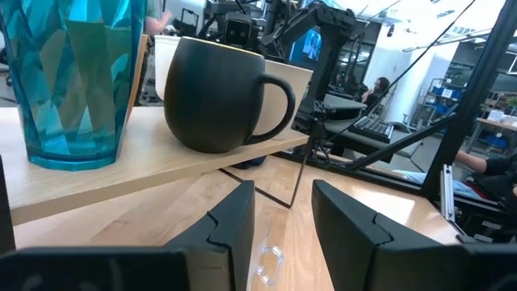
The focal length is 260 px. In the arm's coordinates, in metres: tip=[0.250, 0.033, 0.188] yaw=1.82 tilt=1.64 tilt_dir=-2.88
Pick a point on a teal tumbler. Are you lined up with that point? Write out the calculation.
Teal tumbler: pixel (73, 37)
Going straight down, the gripper lands: below the picture
Gap right in the picture ≈ -0.142 m
Gap up in the picture ≈ 0.076 m
Picture right, in the arm's axes = (cos(yaw), sin(yaw)) = (cos(1.82), sin(1.82)) = (-0.247, 0.969)
Picture up, in the arm's axes = (-sin(yaw), cos(yaw)) = (-0.969, -0.247)
Move = gap right * picture right + gap up * picture up = -0.142 * (-0.247, 0.969) + 0.076 * (-0.969, -0.247) = (-0.039, -0.156) m
Goal = tip + move = (0.250, 0.033) + (-0.039, -0.156) = (0.211, -0.123) m
Length of the move = sqrt((-0.039)^2 + (-0.156)^2) = 0.161 m
Lined up (within 0.02 m)? 0.161 >= 0.02, so no
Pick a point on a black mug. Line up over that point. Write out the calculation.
Black mug: pixel (218, 77)
Going straight down, the gripper lands: below the picture
Gap right in the picture ≈ -0.057 m
Gap up in the picture ≈ 0.144 m
Picture right, in the arm's axes = (cos(yaw), sin(yaw)) = (cos(1.82), sin(1.82)) = (-0.247, 0.969)
Picture up, in the arm's axes = (-sin(yaw), cos(yaw)) = (-0.969, -0.247)
Move = gap right * picture right + gap up * picture up = -0.057 * (-0.247, 0.969) + 0.144 * (-0.969, -0.247) = (-0.125, -0.091) m
Goal = tip + move = (0.250, 0.033) + (-0.125, -0.091) = (0.125, -0.058) m
Length of the move = sqrt((-0.125)^2 + (-0.091)^2) = 0.155 m
Lined up before the move (within 0.02 m)? 0.155 >= 0.02, so no
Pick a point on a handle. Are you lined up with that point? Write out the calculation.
Handle: pixel (268, 79)
Going straight down, the gripper lands: below the picture
Gap right in the picture ≈ -0.012 m
Gap up in the picture ≈ 0.169 m
Picture right, in the arm's axes = (cos(yaw), sin(yaw)) = (cos(1.82), sin(1.82)) = (-0.247, 0.969)
Picture up, in the arm's axes = (-sin(yaw), cos(yaw)) = (-0.969, -0.247)
Move = gap right * picture right + gap up * picture up = -0.012 * (-0.247, 0.969) + 0.169 * (-0.969, -0.247) = (-0.161, -0.053) m
Goal = tip + move = (0.250, 0.033) + (-0.161, -0.053) = (0.089, -0.020) m
Length of the move = sqrt((-0.161)^2 + (-0.053)^2) = 0.169 m
Lined up (within 0.02 m)? 0.169 >= 0.02, so no
